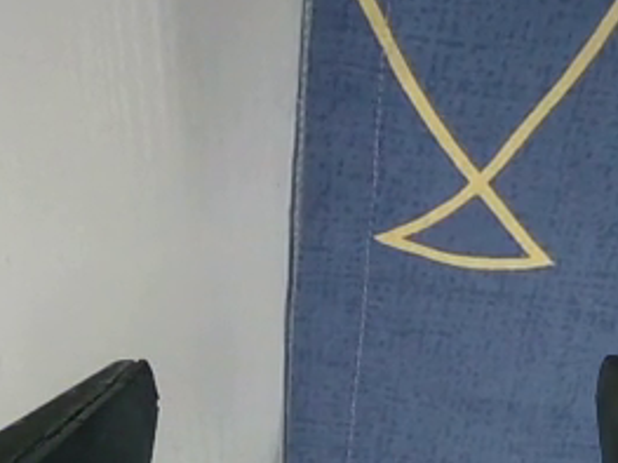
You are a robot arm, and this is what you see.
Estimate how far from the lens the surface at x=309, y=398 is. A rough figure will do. about 285 millimeters
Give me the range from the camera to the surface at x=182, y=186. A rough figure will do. about 263 millimeters
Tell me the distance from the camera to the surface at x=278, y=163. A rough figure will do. about 256 millimeters
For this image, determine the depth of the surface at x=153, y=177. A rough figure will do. about 264 millimeters
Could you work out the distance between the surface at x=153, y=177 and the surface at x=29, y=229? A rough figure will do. about 44 millimeters
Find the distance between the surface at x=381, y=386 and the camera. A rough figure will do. about 278 millimeters
